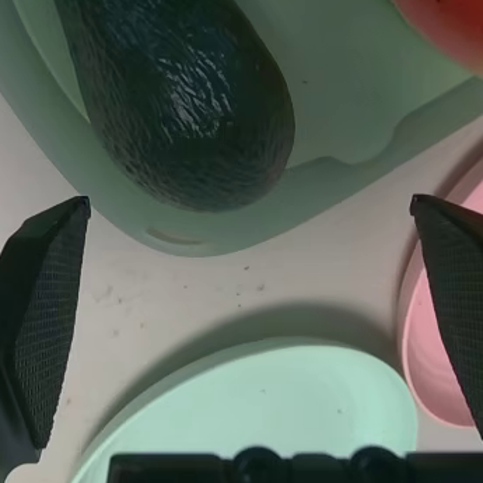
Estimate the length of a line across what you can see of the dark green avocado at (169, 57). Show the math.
Actual size: about 5.7 cm
Edges: (87, 113), (239, 11)
Apparent size = sqrt((239 - 87)^2 + (113 - 11)^2) = 183 px
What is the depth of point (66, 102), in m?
0.20
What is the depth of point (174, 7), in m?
0.16
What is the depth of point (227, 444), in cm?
27.1
